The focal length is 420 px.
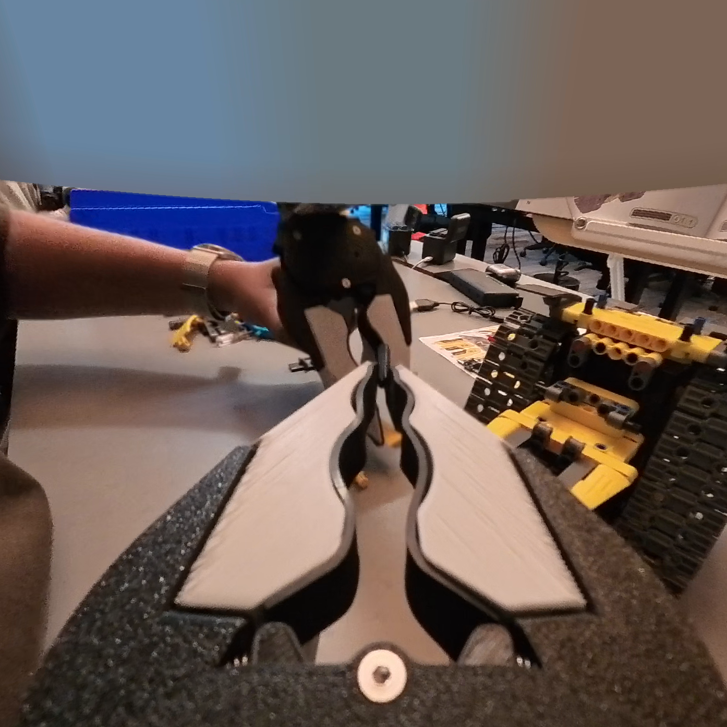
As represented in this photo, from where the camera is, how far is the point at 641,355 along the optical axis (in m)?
0.199

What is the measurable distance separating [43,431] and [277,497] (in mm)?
327

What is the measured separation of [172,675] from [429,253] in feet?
2.782

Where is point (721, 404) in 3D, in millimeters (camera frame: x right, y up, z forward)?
(164, -20, 179)

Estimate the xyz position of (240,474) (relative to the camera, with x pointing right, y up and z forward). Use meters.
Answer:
(-0.025, -0.024, 0.088)

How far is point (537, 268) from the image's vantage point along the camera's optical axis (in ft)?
13.242

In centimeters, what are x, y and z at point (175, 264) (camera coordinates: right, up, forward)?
(-15.2, 7.7, 37.1)

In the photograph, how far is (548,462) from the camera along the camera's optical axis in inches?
7.67

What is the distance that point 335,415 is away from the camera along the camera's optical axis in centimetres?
10.7

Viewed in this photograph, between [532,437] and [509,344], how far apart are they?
2.77 inches

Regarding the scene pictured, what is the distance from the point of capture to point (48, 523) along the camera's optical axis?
0.226 metres

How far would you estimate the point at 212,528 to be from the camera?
7.5 centimetres

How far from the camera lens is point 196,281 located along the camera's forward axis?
1.211 feet

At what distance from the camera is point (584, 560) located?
0.213 feet

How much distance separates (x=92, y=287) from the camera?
0.377 m
